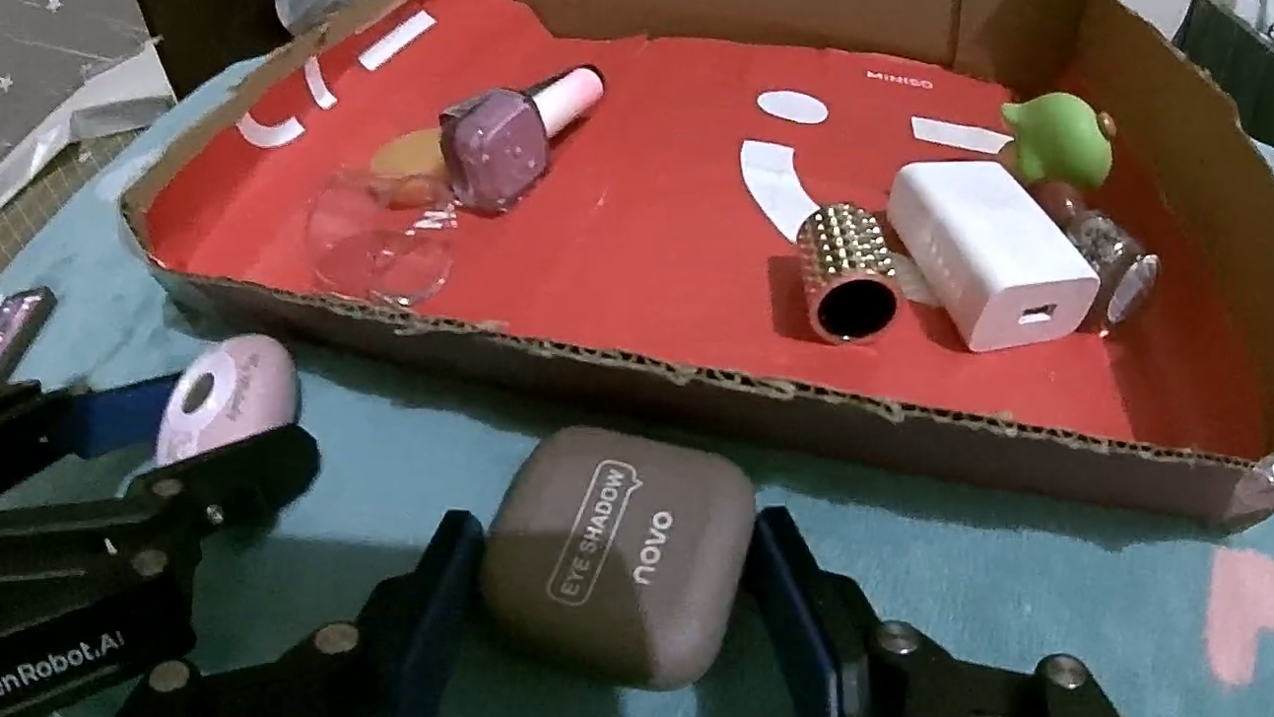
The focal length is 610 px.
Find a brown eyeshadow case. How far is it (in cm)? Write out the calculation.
Pixel: (620, 540)
Opposite edges: (492, 524), (736, 587)
Span in the image = sqrt((736 - 492)**2 + (587 - 524)**2) = 252 px
True span ~ 4.6 cm
Depth = focal length * true span / span in the image = 610 * 4.6 / 252 = 11.1 cm
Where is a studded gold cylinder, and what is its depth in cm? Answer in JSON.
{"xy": [849, 274], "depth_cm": 13.6}
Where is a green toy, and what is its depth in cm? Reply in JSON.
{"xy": [1063, 140], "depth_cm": 15.5}
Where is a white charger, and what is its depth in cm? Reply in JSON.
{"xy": [1003, 269], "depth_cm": 13.0}
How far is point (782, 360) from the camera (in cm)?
15.2
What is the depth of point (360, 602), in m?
0.124
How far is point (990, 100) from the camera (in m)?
0.243
